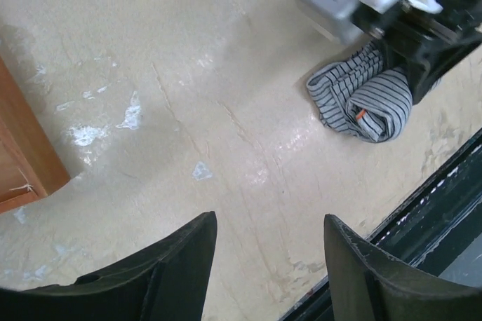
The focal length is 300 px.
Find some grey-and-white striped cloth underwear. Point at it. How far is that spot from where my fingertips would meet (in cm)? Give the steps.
Where the fingertips would meet: at (269, 219), depth: about 14.8 cm
Grey-and-white striped cloth underwear: at (362, 97), depth: about 26.8 cm
Ahead = object depth - fingertip depth = 26.8 - 14.8 = 12.0 cm
Right of the fingertips: about 7.6 cm
Down from the fingertips: about -8.8 cm
Total distance = sqrt(ahead^2 + right^2 + down^2) = sqrt(12.0^2 + 7.6^2 + (-8.8)^2) = 16.7 cm
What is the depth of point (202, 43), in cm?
24.5
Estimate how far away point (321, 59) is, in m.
0.286
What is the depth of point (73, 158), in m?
0.228
